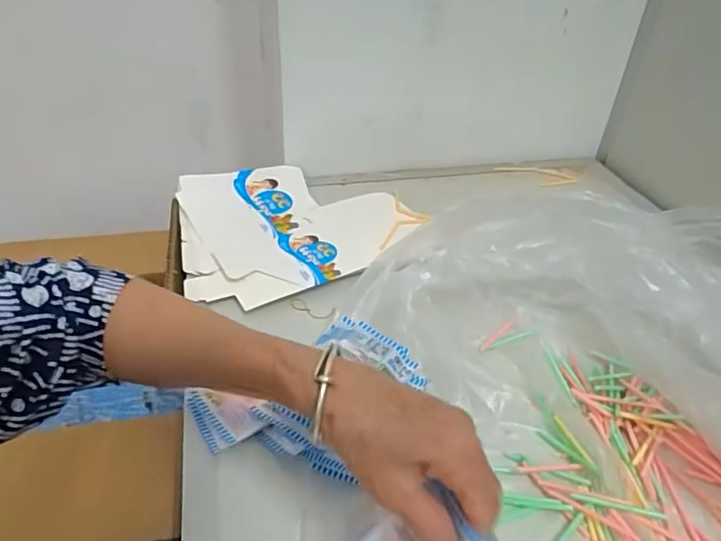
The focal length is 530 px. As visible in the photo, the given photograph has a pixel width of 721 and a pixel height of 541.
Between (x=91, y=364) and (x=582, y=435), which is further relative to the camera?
(x=582, y=435)

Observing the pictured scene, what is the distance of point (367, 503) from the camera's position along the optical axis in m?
0.375

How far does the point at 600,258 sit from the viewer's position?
0.494m

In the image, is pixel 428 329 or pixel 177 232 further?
pixel 177 232

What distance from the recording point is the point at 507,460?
42.2 centimetres

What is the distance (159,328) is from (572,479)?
32.2 centimetres

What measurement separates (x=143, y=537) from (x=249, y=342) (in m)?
0.307

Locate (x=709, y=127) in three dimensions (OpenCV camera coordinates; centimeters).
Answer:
(57.3, -23.5, 89.1)

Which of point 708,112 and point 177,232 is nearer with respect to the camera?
point 177,232

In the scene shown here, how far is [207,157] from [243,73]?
0.598 ft

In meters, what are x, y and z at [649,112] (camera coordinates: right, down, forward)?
(0.477, -0.262, 0.894)

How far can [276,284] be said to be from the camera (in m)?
0.564

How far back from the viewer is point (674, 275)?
1.445 ft

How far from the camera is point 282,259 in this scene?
1.961ft

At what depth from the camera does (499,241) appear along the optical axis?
51.5 centimetres

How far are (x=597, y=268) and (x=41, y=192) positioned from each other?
103.2 cm

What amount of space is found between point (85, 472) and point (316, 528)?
27.5 centimetres

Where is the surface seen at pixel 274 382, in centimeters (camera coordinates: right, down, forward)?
(-4.7, 6.1, 28.7)

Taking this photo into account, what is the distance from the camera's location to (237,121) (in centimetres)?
94.0

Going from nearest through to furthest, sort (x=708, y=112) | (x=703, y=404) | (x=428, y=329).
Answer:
(x=703, y=404) → (x=428, y=329) → (x=708, y=112)

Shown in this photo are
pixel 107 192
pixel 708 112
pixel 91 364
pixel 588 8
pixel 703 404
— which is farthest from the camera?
pixel 107 192

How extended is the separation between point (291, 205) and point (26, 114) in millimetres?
634

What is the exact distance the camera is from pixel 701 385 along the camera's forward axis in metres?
0.397
